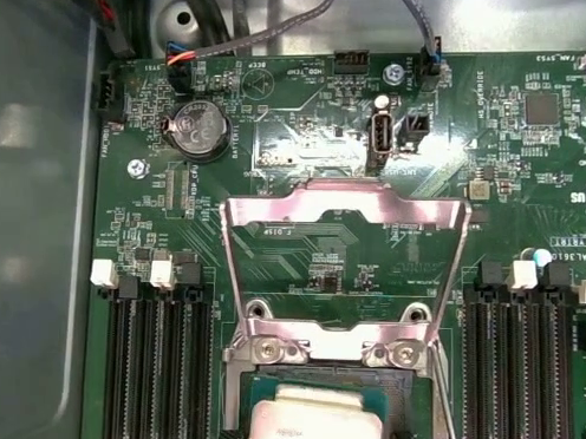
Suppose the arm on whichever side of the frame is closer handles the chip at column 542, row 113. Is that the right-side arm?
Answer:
yes
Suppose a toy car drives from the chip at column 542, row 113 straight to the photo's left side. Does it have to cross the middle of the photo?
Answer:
yes
